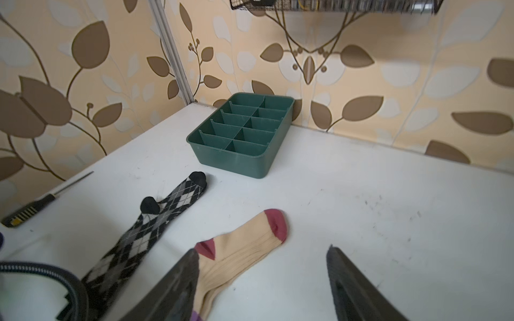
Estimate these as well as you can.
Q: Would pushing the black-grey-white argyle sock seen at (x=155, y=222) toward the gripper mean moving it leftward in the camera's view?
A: no
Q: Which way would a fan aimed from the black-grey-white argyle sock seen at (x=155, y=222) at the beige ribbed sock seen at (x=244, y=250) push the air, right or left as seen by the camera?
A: right
